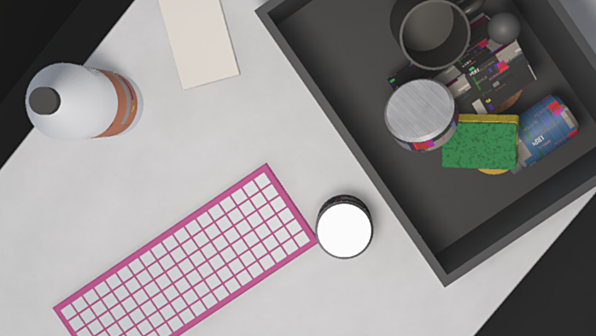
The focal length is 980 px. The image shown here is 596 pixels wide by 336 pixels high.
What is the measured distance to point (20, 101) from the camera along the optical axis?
2.242 m

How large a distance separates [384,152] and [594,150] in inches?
10.88

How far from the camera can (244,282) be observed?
1.337m

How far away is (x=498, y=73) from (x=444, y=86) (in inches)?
3.47

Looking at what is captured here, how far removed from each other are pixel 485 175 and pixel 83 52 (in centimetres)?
119.8

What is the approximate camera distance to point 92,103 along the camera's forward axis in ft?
3.618

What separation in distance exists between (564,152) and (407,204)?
0.222 m

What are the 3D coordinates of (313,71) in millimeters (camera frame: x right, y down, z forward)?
(21, -131, 1331)

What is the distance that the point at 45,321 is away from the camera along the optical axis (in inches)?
53.94

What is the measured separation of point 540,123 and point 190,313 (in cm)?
52.9

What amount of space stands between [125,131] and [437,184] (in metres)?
0.428

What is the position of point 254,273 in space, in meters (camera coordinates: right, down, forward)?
(-0.060, 0.143, 1.336)

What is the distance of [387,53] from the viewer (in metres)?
1.325

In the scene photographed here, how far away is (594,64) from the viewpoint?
1149 mm

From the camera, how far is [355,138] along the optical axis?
4.375 feet

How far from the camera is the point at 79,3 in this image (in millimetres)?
2224

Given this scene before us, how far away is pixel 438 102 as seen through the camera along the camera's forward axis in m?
1.159

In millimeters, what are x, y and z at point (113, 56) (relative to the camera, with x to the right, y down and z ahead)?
(-253, -153, 1346)
